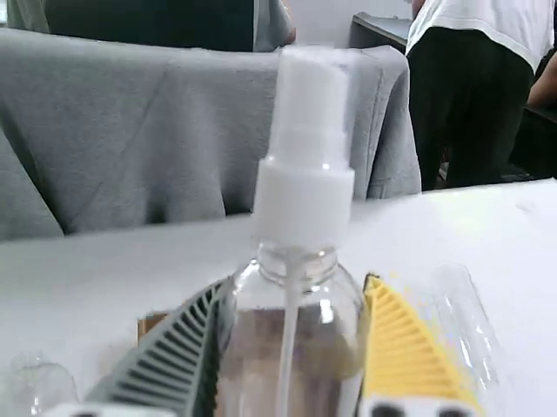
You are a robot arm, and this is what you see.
Is the distance from the camera to point (433, 246) smaller than the distance from the camera to point (141, 72)?
Answer:
Nope.
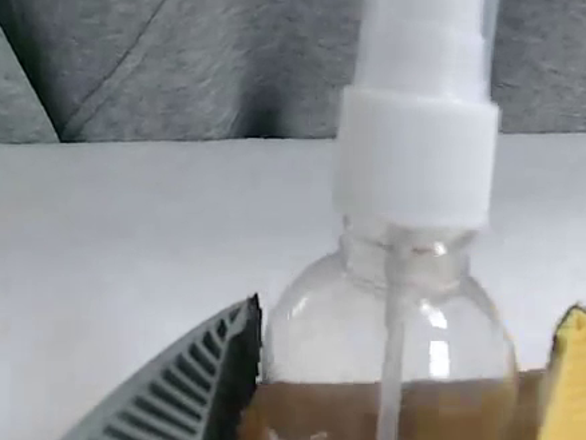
Is the distance from the camera to point (256, 102) smaller than the distance from the camera to point (353, 280)?
Answer:
Nope.
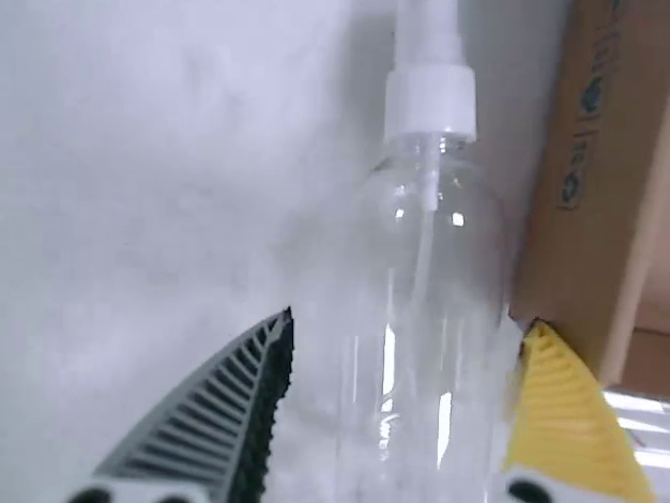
Is the distance from the camera to point (538, 331) smaller than the distance from the camera to point (218, 223)?
Answer:
Yep.
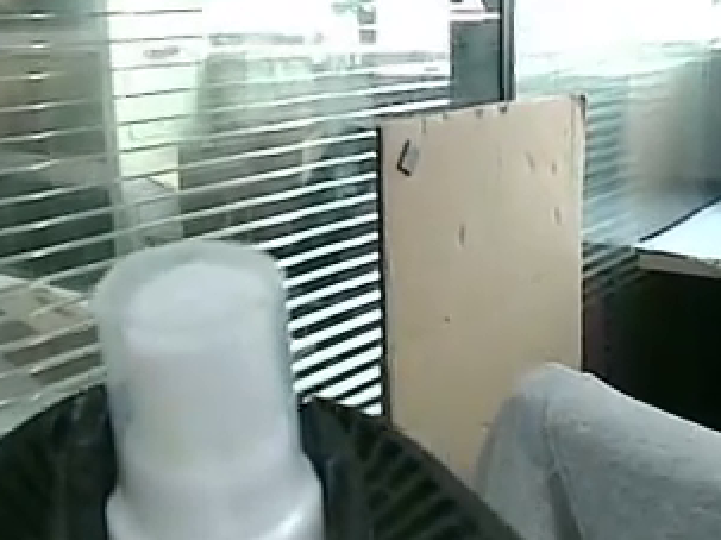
Is the distance from the camera to point (222, 167) smaller than the distance from the camera to point (676, 522)?
Answer:
Nope.
